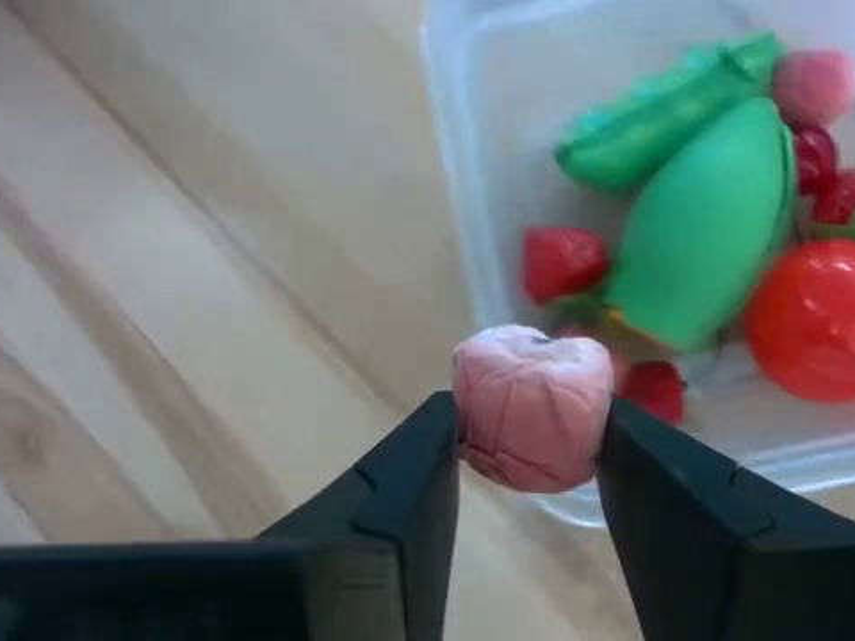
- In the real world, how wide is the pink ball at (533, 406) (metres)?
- 0.025 metres
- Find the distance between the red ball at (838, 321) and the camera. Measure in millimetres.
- 181 millimetres
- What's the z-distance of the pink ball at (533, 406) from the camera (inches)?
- 3.7 inches
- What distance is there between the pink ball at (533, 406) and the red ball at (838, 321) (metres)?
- 0.135 metres
